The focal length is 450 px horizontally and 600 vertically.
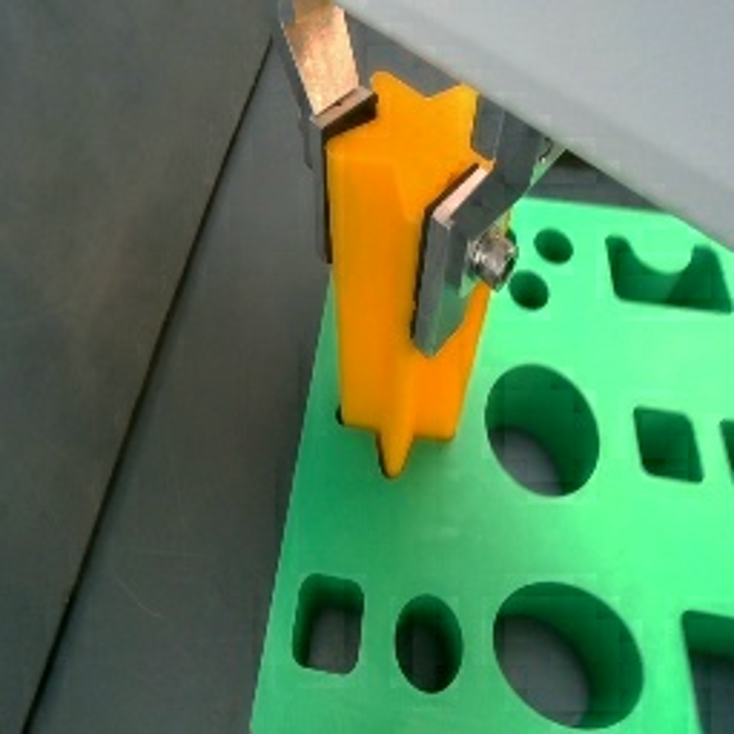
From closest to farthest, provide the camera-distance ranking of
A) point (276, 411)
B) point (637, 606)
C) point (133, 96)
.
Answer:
point (637, 606)
point (276, 411)
point (133, 96)

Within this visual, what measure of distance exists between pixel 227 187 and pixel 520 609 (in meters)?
0.313

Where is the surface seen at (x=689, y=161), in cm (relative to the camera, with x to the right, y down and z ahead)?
(4.7, -2.2, 6.4)

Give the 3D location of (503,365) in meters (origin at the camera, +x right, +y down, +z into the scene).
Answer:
(0.074, -0.002, 0.229)

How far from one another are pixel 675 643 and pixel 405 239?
161mm

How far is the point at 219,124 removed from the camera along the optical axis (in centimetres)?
39.2

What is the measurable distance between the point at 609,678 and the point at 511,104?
19.6cm

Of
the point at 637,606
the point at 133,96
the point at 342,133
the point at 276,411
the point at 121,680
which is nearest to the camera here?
the point at 342,133

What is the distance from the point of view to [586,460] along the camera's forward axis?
0.223 m

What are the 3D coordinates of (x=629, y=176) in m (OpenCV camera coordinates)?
(0.042, -0.023, 0.069)

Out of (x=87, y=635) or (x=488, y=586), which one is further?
(x=87, y=635)

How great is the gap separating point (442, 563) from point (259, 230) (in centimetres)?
24.0

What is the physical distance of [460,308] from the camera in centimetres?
13.3

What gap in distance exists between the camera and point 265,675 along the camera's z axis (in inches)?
6.86

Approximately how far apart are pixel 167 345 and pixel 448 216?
0.809 feet

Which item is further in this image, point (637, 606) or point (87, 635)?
point (87, 635)

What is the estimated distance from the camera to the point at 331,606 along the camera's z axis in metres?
0.220

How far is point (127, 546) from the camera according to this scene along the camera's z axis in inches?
9.75

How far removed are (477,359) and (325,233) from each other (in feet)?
0.382

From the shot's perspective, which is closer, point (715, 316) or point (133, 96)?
point (715, 316)

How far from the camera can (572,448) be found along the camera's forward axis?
236 millimetres

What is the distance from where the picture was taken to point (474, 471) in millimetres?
206

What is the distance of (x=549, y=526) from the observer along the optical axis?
19.4cm
